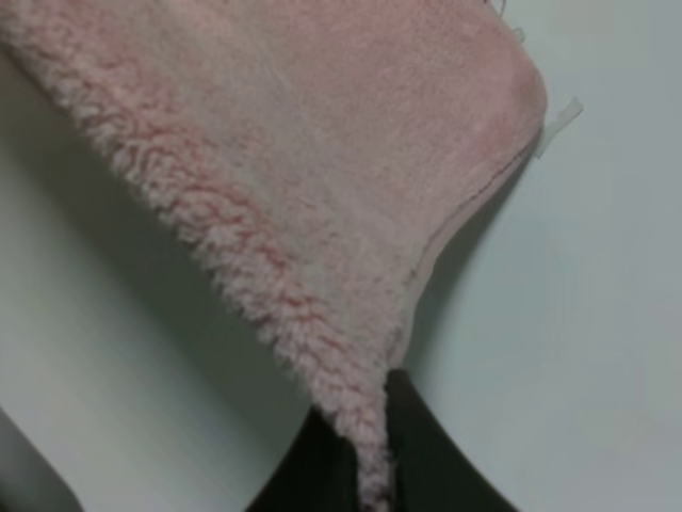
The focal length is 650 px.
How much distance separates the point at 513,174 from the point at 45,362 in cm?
22.9

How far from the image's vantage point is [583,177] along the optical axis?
331 millimetres

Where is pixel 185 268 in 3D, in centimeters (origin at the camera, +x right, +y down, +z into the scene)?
(-7.0, 0.5, 28.9)

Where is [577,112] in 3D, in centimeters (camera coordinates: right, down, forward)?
(12.0, -7.4, 33.6)

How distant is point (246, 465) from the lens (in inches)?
11.03

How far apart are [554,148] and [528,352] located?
0.341ft

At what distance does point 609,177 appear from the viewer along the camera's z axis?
1.094 feet

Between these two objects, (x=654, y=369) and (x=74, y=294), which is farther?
(x=654, y=369)

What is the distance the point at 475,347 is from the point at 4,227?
0.705 ft

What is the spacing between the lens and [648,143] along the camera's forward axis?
34.1 centimetres

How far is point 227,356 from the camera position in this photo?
0.940ft

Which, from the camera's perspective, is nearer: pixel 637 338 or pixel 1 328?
pixel 1 328

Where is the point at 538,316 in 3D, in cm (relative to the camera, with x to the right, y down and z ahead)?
(9.4, 2.8, 31.5)

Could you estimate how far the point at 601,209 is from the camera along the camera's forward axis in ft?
1.082

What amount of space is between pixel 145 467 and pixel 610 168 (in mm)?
263

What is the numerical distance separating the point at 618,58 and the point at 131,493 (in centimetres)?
31.7

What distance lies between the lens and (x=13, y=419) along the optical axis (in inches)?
10.49

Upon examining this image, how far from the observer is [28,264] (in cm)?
27.7

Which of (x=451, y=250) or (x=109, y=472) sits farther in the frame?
(x=451, y=250)

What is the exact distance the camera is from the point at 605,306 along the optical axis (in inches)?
12.66

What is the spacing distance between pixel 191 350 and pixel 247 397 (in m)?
0.032
